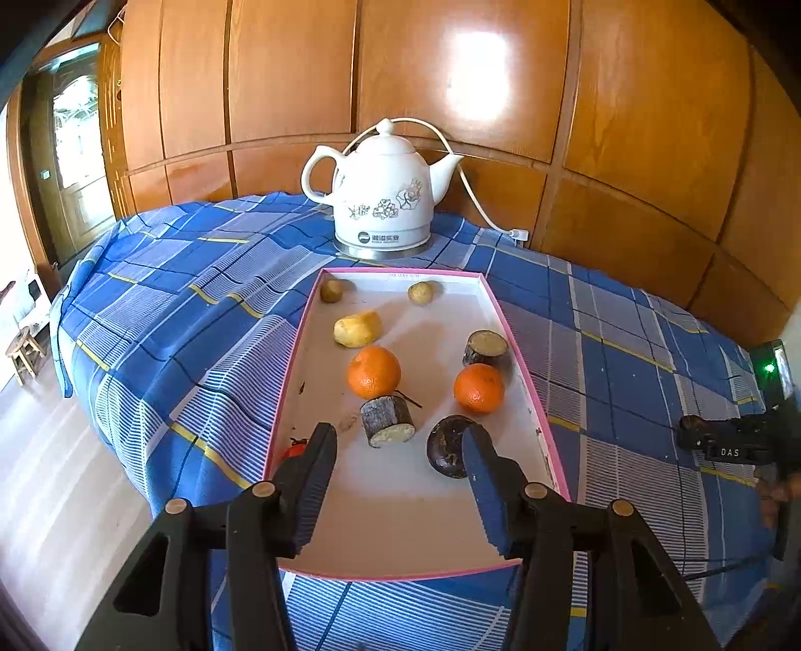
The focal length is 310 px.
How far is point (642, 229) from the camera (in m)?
0.407
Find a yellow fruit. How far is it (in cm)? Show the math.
Location: (354, 331)
Opposite edges: (333, 337), (381, 324)
Apparent span = sqrt((381 - 333)^2 + (337 - 324)^2) = 50 px
True span ≈ 4.8 cm
Distance from the camera = focal length * true span / apparent span = 310 * 4.8 / 50 = 29.8 cm
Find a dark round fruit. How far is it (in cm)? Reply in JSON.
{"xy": [443, 446], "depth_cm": 18.9}
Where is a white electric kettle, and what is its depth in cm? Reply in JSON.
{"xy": [385, 195], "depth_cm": 36.9}
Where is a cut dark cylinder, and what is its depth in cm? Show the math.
Location: (385, 416)
Opposite edges: (379, 396), (393, 442)
Apparent span = sqrt((393 - 379)^2 + (442 - 396)^2) = 48 px
True span ≈ 3.3 cm
Distance from the camera = focal length * true span / apparent span = 310 * 3.3 / 48 = 21.3 cm
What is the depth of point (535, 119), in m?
0.374
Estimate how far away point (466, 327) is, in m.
0.320
